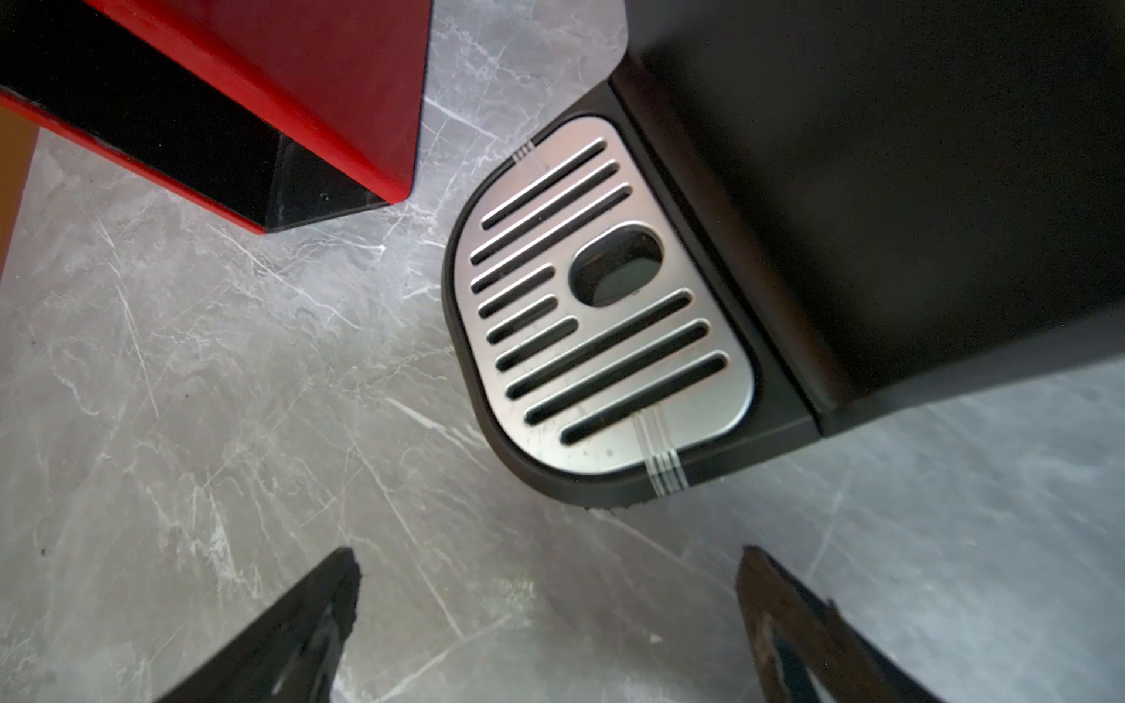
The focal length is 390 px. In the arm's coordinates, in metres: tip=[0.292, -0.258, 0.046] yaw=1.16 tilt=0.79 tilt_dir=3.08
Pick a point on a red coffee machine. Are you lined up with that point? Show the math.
Red coffee machine: at (274, 79)
Spot straight below the gripper: (586, 540)
Error right in the image ≈ -0.086 m
Error up in the image ≈ 0.137 m
Image right, in the arm's axes = (cos(yaw), sin(yaw)) = (cos(1.16), sin(1.16)) = (0.399, 0.917)
Image up, in the arm's axes = (-sin(yaw), cos(yaw)) = (-0.917, 0.399)
Move = error right × image right + error up × image up = -0.086 × (0.399, 0.917) + 0.137 × (-0.917, 0.399) = (-0.160, -0.024) m
Target = tip + move = (0.292, -0.258) + (-0.160, -0.024) = (0.132, -0.282) m
Length of the move = √((-0.160)² + (-0.024)²) = 0.162 m
Lined up (within 0.02 m)? 0.162 ≥ 0.02, so no
